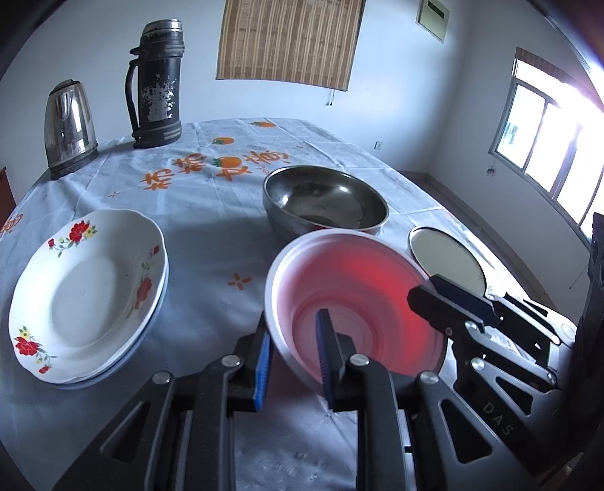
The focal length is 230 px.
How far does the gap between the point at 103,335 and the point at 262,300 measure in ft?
0.446

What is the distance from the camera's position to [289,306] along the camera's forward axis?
149 millimetres

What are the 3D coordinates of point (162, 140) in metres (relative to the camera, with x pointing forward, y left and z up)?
(0.429, 0.316, 0.280)

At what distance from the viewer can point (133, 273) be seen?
16.1 centimetres

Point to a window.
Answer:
(547, 139)

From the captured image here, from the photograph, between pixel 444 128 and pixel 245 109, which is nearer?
pixel 245 109

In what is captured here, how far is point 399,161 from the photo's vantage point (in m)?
2.566

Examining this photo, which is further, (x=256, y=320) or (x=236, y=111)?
(x=236, y=111)

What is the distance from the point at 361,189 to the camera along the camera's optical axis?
252mm

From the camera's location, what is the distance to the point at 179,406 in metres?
0.063

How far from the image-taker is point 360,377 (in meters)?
0.071

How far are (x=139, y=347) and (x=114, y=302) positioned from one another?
0.043 m

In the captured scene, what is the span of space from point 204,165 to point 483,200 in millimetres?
3298

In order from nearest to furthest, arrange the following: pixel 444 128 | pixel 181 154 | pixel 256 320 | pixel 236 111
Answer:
1. pixel 256 320
2. pixel 181 154
3. pixel 236 111
4. pixel 444 128

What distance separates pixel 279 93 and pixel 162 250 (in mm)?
1925

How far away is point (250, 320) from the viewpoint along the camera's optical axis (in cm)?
17.5

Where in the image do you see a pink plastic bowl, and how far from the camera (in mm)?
[351, 294], 171 mm

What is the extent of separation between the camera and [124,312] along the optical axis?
0.444 feet

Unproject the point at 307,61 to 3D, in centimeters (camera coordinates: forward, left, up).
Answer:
(139.8, -9.8, 163.0)
